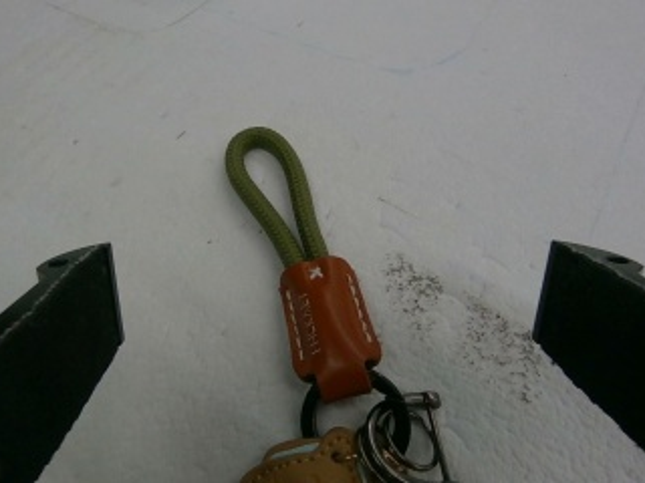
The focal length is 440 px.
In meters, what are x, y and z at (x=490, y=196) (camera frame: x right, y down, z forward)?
(0.058, -0.016, 0.158)

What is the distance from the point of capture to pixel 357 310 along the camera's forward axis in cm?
12.2

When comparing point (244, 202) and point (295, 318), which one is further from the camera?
point (244, 202)

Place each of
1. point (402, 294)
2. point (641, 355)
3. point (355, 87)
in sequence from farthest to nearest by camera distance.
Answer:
point (355, 87) → point (402, 294) → point (641, 355)

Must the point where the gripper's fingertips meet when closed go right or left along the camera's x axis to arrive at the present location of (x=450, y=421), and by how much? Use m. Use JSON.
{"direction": "right", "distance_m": 0.036}

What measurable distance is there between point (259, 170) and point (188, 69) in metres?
0.07

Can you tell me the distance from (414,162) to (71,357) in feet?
0.43

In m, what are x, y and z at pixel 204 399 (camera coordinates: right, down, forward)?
(-0.033, 0.044, 0.119)

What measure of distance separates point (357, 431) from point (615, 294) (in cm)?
6.4

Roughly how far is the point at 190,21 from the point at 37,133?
95 mm

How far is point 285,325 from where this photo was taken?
5.16 inches

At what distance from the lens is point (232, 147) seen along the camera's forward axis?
16.1cm

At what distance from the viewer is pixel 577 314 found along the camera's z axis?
8.8cm

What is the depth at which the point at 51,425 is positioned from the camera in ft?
0.21

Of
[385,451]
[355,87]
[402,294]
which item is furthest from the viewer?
[355,87]

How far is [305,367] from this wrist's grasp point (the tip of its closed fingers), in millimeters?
25

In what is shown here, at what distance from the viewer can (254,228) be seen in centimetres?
14.9

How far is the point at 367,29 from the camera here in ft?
0.69

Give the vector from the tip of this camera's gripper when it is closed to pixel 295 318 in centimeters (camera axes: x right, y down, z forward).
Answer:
(-0.5, 1.3, 1.0)

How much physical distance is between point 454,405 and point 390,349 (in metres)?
0.02

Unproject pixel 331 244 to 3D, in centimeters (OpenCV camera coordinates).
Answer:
(0.3, 0.1, 14.6)

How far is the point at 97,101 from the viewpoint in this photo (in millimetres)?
182

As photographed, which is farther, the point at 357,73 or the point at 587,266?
the point at 357,73

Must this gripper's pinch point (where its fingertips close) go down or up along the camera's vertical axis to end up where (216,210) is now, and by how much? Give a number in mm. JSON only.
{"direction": "up", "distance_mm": 19}

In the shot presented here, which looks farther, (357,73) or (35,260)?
(357,73)

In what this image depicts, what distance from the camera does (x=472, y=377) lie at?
0.410 feet

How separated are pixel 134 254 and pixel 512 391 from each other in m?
0.12
